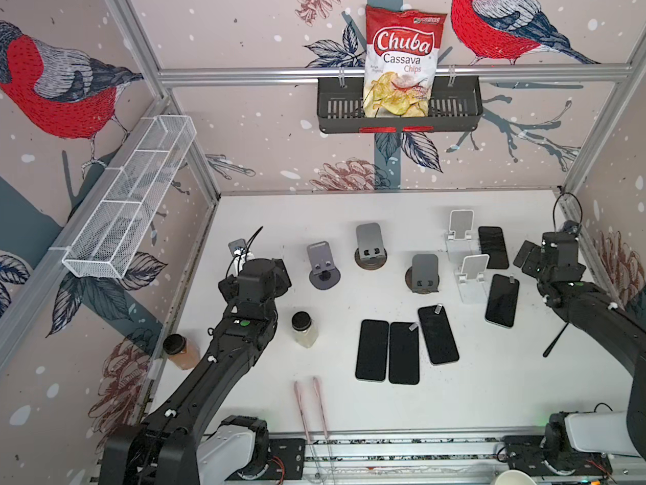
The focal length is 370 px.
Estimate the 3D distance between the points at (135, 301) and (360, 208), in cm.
68.4
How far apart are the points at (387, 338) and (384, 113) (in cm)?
54.2
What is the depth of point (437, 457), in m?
0.758
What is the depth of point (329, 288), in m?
1.001
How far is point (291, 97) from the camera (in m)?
1.020
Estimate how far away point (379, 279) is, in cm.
102.8
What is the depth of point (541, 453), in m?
0.744
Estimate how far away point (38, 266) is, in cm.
61.6
